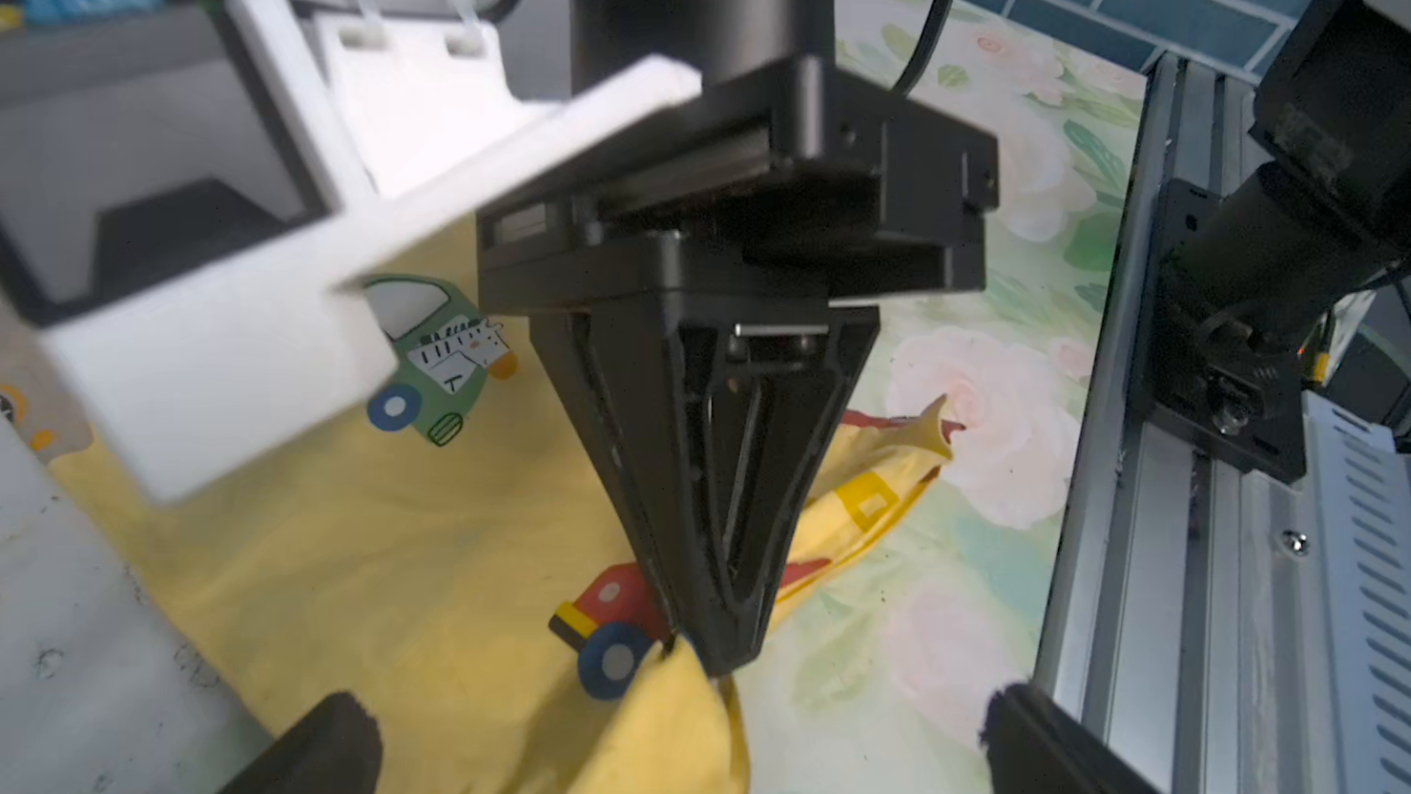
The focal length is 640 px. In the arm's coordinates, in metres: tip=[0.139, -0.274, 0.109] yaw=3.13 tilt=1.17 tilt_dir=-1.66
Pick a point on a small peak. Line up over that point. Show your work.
Small peak: pixel (705, 672)
Where the gripper would land: (614, 790)
Gap right in the image ~ 0.012 m
Gap up in the image ~ 0.013 m
Image right, in the arm's axes = (cos(yaw), sin(yaw)) = (cos(3.13), sin(3.13)) = (-1.000, 0.012)
Image up, in the arm's axes = (-sin(yaw), cos(yaw)) = (-0.012, -1.000)
Move = gap right * image right + gap up * image up = 0.012 * (-1.000, 0.012) + 0.013 * (-0.012, -1.000) = (-0.012, -0.013) m
Target = tip + move = (0.139, -0.274) + (-0.012, -0.013) = (0.127, -0.287) m
Distance to move = sqrt((-0.012)**2 + (-0.013)**2) = 0.018 m
Lined up already (within 0.02 m)? 0.018 < 0.02, so yes
